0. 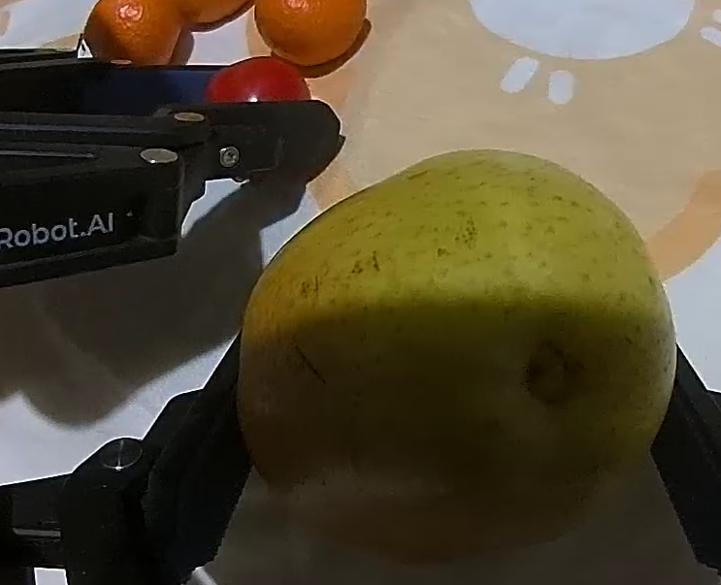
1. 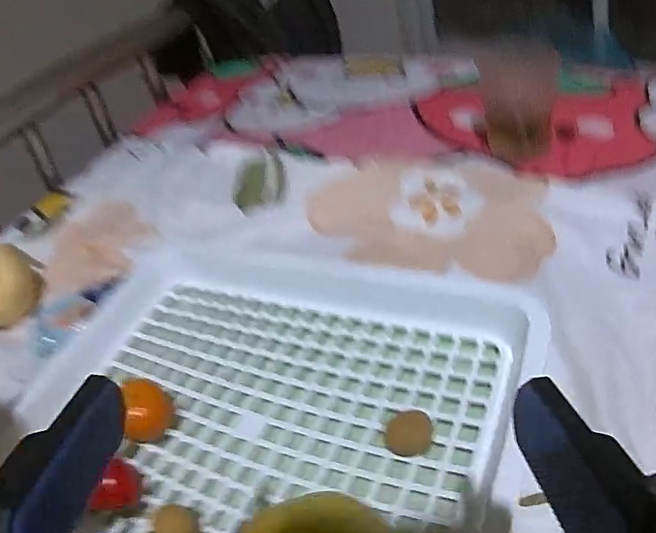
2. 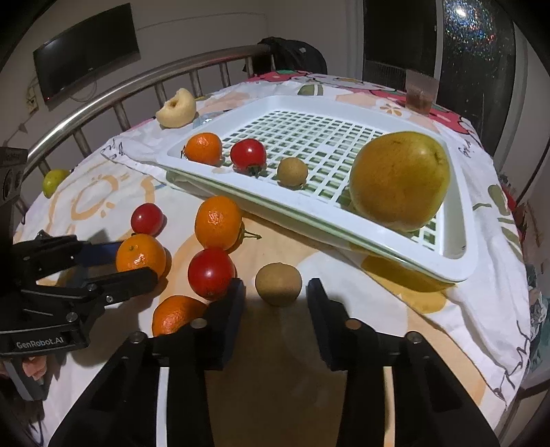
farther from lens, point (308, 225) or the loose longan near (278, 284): point (308, 225)
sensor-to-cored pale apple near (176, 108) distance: 12.5 inches
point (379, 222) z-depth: 4.9 inches
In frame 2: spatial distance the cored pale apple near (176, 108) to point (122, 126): 12.0 inches
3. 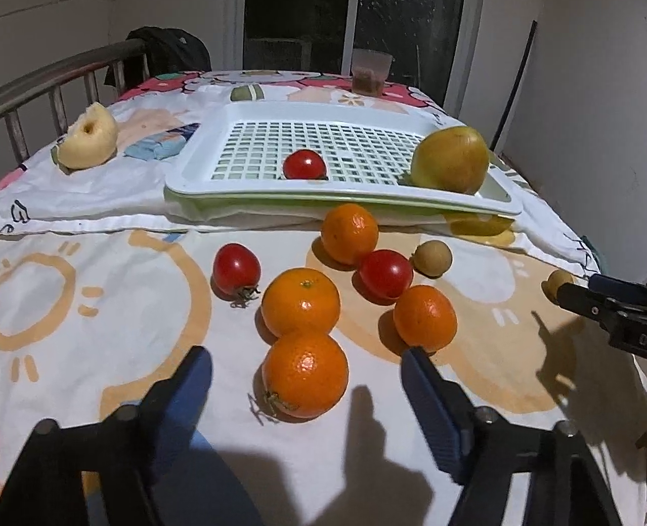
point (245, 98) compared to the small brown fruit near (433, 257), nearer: the small brown fruit near (433, 257)
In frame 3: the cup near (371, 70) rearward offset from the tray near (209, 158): 11.0 inches
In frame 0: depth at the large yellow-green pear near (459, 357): 2.8 inches
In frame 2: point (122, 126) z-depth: 17.7 inches
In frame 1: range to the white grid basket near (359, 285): 13.6 inches
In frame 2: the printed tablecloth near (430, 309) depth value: 4.1 inches
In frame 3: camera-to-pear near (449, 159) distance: 9.2 inches
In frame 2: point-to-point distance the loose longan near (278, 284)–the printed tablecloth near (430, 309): 4.1 inches
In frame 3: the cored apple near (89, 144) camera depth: 10.3 inches
